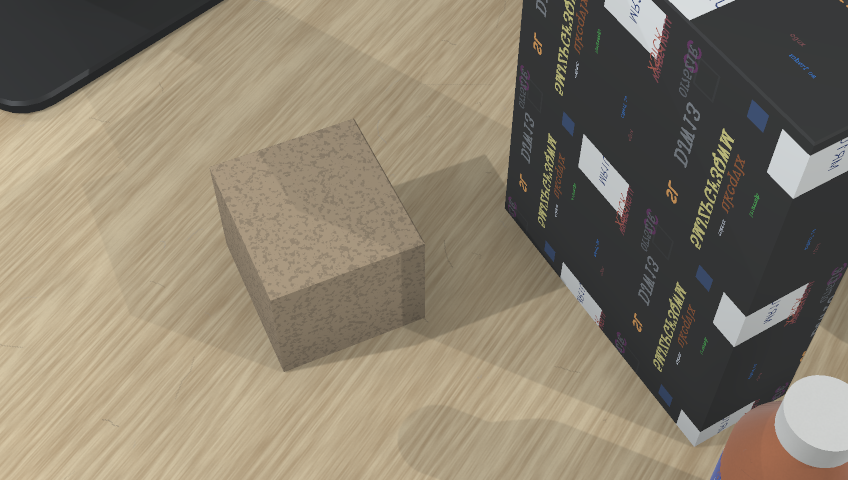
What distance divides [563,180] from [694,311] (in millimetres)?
95

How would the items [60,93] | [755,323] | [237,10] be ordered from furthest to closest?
1. [237,10]
2. [60,93]
3. [755,323]

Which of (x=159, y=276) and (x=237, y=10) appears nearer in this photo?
(x=159, y=276)

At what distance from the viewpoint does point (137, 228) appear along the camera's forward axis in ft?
2.070

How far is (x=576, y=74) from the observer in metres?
0.505

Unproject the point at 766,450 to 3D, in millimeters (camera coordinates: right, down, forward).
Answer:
(124, 76, 435)

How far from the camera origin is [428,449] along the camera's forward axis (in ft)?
1.821

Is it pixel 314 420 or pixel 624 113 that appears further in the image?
pixel 314 420

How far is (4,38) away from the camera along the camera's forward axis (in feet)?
2.299

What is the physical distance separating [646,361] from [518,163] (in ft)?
0.381

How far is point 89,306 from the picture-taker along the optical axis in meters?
0.602

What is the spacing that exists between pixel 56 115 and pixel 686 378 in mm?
379

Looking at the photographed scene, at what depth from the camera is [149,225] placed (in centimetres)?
63.2

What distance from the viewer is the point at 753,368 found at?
20.35 inches

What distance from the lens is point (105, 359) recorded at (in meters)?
0.584

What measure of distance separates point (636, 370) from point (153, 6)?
361mm

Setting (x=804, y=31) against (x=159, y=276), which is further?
(x=159, y=276)

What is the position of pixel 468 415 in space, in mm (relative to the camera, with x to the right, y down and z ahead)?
(21, 83, 565)

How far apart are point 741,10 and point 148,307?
328 millimetres

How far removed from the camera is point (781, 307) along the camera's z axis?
1.573ft

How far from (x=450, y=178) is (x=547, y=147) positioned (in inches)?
3.99

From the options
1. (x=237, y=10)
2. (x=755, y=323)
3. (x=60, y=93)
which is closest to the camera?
(x=755, y=323)

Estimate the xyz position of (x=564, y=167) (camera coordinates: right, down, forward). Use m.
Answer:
(0.065, -0.033, 0.553)
